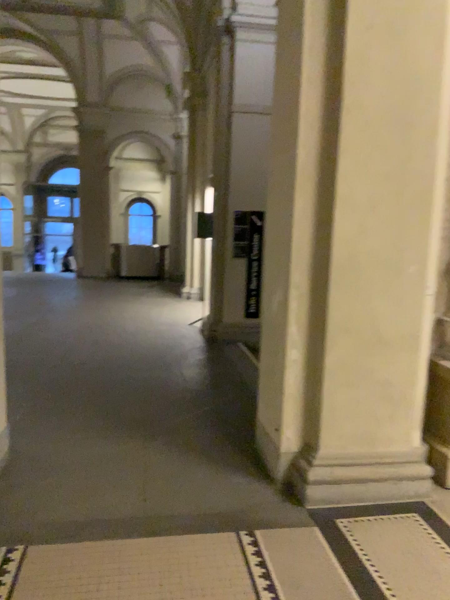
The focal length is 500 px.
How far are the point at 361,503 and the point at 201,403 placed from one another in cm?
191

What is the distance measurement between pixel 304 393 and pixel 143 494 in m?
1.12

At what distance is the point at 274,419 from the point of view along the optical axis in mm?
3234

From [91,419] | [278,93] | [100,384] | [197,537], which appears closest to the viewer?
[197,537]

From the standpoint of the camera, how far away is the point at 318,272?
9.64ft

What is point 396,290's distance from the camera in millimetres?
2879

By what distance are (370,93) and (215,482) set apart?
2.42 meters

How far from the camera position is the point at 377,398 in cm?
295

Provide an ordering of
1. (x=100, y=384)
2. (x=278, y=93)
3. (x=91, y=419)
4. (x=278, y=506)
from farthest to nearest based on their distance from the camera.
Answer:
(x=100, y=384) → (x=91, y=419) → (x=278, y=93) → (x=278, y=506)

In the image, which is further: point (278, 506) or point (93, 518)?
point (278, 506)

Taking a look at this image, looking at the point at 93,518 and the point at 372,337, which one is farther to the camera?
the point at 372,337

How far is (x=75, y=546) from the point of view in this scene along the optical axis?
94.5 inches

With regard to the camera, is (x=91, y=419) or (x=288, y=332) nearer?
(x=288, y=332)

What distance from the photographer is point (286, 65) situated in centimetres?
301

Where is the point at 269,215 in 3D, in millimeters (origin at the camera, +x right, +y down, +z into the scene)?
(294, -502, 3232)

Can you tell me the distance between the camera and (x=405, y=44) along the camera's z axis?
2.69 m

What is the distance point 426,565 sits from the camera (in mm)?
2375

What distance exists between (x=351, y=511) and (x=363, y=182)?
6.01 ft

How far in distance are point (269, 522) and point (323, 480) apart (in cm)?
42

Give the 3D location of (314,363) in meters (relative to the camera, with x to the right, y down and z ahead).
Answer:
(0.55, 0.42, 3.03)

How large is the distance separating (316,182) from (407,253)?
0.66 metres

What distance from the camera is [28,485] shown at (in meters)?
2.94

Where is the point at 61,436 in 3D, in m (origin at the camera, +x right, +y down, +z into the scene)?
(-1.19, 1.04, 3.64)
